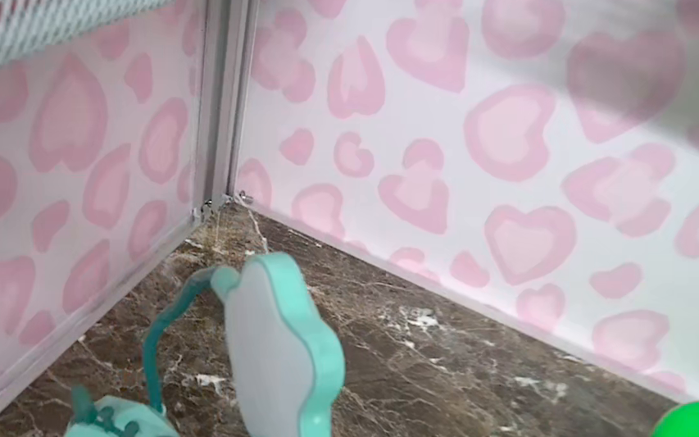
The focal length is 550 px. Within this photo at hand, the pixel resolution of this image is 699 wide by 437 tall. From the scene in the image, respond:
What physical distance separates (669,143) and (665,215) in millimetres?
51

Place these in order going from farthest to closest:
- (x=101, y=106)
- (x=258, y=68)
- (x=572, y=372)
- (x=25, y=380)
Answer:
(x=258, y=68) > (x=572, y=372) > (x=101, y=106) > (x=25, y=380)

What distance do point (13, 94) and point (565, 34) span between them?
367 mm

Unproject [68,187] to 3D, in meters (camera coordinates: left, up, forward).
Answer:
(0.206, 0.020, 0.392)

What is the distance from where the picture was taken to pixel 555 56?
435mm

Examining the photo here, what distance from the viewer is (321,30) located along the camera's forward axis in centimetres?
47.9

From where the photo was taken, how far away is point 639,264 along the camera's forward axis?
1.531ft

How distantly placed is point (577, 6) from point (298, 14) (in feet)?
0.672

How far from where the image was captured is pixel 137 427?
20.9 cm

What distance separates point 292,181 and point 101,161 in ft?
0.598

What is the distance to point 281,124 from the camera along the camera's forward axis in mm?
522

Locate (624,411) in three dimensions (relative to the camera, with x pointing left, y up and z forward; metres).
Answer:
(-0.212, -0.143, 0.435)

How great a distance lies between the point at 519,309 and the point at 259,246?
245mm

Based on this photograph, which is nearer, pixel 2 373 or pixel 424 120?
pixel 2 373

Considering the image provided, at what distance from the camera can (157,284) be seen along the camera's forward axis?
17.19 inches

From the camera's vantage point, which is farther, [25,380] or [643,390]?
[643,390]

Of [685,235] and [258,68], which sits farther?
[258,68]

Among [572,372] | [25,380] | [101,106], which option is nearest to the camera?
[25,380]

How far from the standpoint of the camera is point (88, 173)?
1.338ft

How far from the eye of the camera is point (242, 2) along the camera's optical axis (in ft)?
1.567

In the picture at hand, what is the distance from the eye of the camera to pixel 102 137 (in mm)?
414

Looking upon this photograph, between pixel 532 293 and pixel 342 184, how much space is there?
0.636ft

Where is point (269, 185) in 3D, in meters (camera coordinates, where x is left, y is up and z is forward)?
(0.082, 0.027, 0.551)
